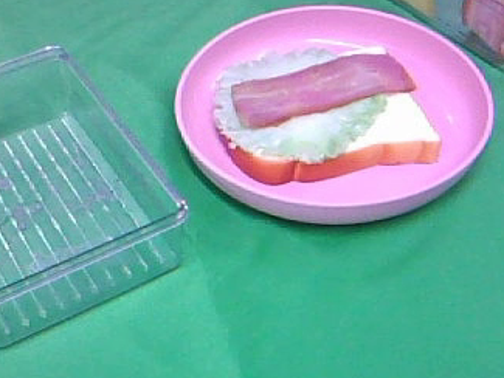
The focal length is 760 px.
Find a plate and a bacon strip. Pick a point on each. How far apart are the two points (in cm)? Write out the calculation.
Plate: pixel (453, 93), depth ≈ 53.4 cm
Bacon strip: pixel (340, 81), depth ≈ 52.3 cm
Offset across the image ≈ 8.0 cm
Depth offset = 53.4 - 52.3 = 1.1 cm
Straight-line distance = √(offset across the image² + depth offset²) = √(8.0² + 1.1²) = 8.1 cm
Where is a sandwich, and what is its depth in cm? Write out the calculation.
Pixel: (306, 115)
Opposite edges: (216, 126), (417, 102)
Size in the image = √((417 - 216)² + (126 - 102)²) = 202 px
Physical size ≈ 13.7 cm
Distance = focal length × physical size / size in the image = 760 × 13.7 / 202 = 51.5 cm
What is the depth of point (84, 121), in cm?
53.7
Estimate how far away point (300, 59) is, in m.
0.548
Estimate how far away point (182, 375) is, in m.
0.413
